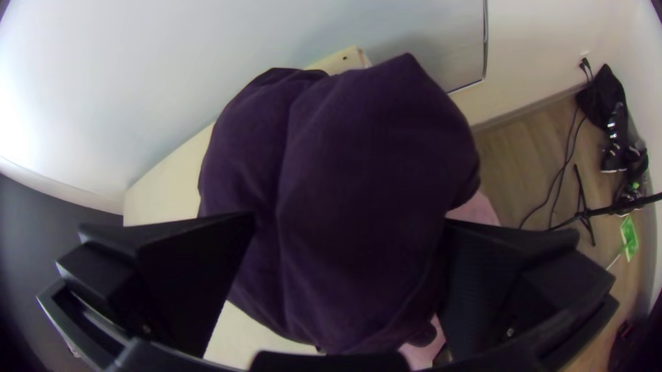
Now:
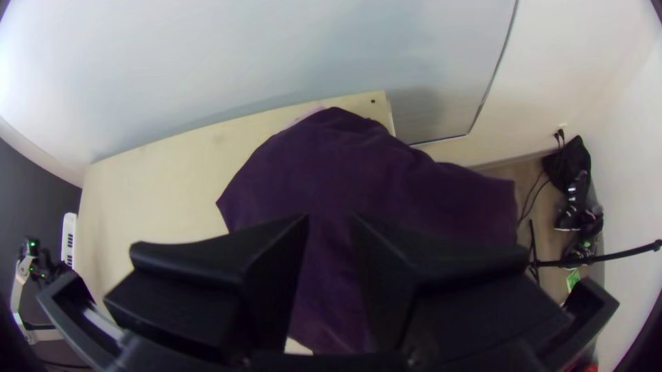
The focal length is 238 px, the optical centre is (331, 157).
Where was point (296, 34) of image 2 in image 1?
[259, 17]
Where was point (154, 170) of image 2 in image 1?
[175, 176]
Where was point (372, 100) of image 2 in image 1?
[344, 57]
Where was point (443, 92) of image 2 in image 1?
[437, 35]
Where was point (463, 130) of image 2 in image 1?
[477, 74]
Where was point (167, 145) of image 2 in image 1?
[182, 150]
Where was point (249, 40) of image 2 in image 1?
[221, 36]
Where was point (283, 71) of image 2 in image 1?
[264, 55]
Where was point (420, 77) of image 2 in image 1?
[404, 24]
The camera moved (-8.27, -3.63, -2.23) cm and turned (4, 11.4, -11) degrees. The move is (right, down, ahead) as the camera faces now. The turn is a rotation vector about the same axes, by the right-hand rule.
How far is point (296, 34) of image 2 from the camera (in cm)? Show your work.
In image 1: (259, 17)
Lens distortion: too large to triangulate
Estimated depth ≈ 34.5 cm
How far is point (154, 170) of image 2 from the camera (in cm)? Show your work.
In image 1: (175, 176)
Lens distortion: too large to triangulate
Estimated depth ≈ 44.4 cm
